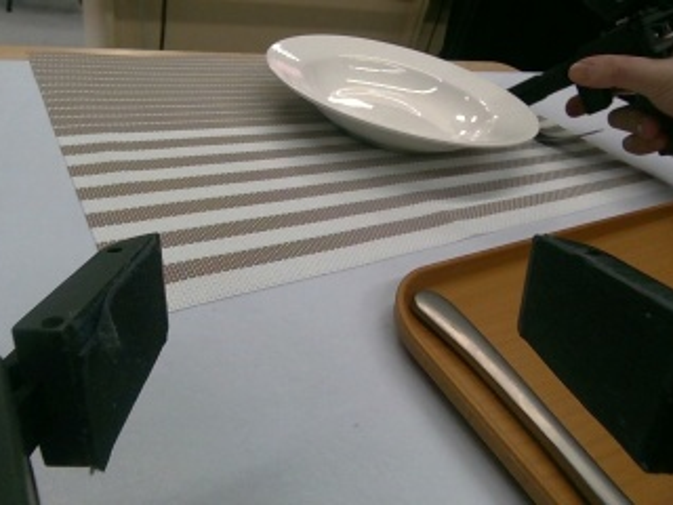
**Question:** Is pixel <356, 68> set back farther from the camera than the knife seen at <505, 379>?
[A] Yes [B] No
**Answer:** A

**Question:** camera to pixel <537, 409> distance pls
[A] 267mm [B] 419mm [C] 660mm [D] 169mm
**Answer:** D

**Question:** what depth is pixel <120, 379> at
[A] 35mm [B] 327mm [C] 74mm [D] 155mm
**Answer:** C

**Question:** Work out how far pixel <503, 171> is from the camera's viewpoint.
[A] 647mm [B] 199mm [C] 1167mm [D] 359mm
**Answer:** D

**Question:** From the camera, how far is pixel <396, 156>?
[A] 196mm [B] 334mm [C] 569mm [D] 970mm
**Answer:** B

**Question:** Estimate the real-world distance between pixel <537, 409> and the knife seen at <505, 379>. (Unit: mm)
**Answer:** 14mm

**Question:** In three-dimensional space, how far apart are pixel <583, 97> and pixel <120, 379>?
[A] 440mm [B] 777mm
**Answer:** A

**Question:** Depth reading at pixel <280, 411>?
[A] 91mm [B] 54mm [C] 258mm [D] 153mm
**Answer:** D

